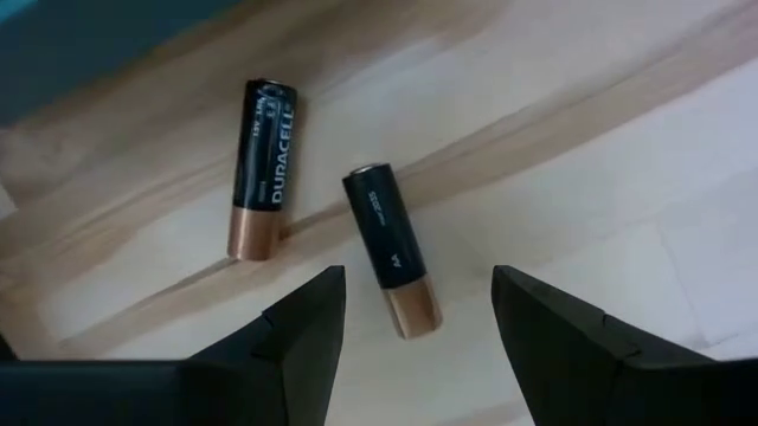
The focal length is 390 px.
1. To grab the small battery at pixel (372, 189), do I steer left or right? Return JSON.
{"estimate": "left"}
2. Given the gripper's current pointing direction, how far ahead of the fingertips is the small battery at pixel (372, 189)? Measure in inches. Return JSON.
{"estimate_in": 0.4}
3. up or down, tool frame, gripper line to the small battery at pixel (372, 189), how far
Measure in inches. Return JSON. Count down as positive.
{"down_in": -1.0}
